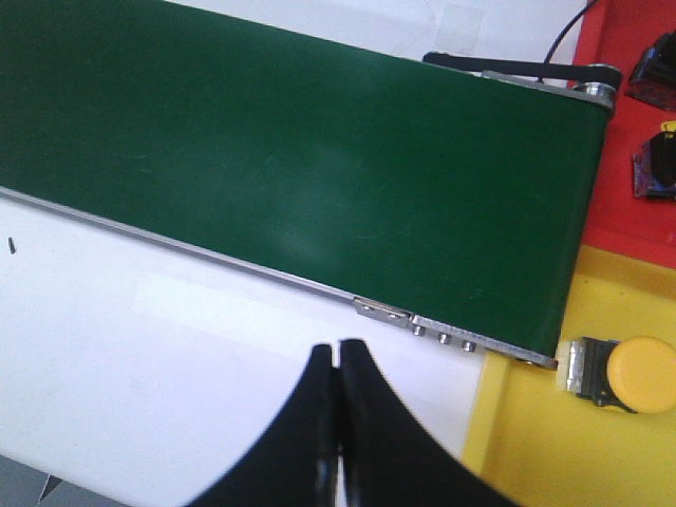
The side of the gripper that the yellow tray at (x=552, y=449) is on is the right.
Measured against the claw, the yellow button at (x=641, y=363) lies right.
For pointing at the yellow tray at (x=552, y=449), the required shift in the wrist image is down.
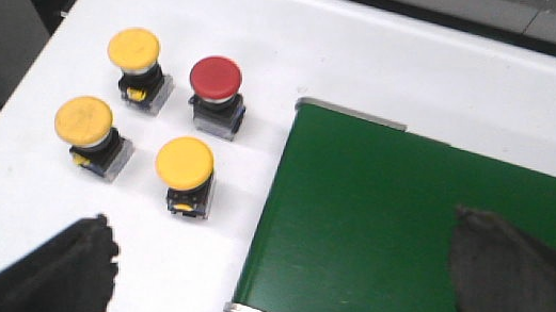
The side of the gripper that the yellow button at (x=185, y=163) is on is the left.
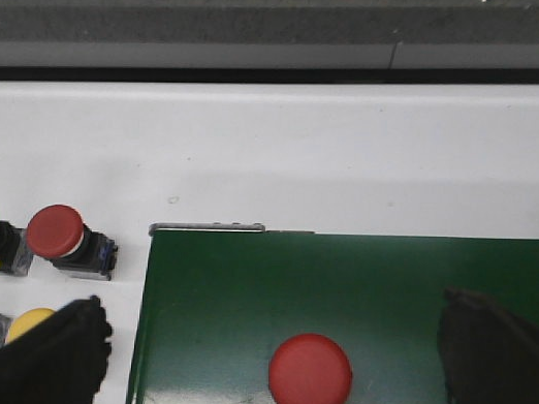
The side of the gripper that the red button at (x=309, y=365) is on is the right.
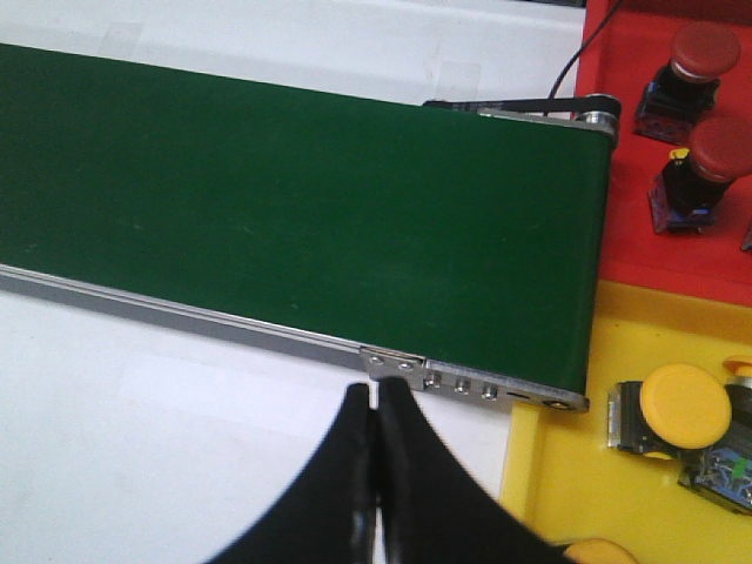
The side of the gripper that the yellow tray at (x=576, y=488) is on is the right.
